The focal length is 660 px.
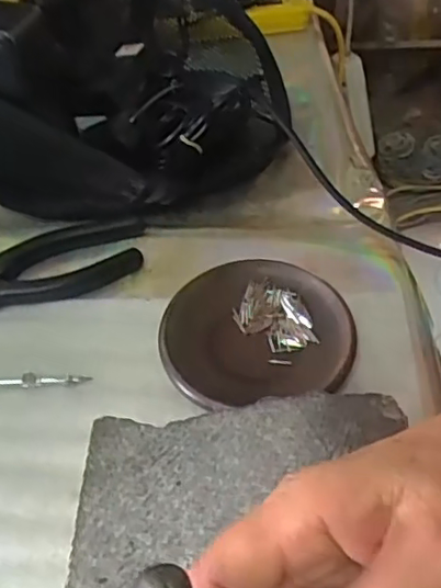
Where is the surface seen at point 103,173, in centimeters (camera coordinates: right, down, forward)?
(-8.7, -8.9, 49.0)

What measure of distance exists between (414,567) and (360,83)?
3.335 ft

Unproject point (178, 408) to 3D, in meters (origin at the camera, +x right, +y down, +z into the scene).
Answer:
(-0.024, 0.064, 0.373)

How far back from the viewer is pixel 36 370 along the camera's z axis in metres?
0.40

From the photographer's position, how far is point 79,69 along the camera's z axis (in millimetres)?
542

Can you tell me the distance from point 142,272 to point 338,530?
27.6cm

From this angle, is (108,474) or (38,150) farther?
(38,150)

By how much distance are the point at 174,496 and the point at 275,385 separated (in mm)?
117

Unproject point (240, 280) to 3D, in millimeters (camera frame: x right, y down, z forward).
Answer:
(13, -9, 429)

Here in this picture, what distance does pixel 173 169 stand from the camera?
1.646 feet

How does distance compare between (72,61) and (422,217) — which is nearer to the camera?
(72,61)

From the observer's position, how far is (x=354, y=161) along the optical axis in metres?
0.56

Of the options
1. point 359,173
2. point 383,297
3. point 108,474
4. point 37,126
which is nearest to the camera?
point 108,474

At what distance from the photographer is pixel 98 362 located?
0.40 m

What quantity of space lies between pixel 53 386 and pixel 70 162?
184 mm

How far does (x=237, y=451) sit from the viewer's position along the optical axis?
0.30 meters

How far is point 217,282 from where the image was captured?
428mm

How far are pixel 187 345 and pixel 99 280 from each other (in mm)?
89

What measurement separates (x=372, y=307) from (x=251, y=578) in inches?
9.67

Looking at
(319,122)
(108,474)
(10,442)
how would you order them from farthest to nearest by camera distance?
(319,122) > (10,442) > (108,474)

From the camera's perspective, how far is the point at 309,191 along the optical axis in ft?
1.73

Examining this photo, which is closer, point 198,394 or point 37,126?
point 198,394

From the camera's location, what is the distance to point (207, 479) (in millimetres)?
290
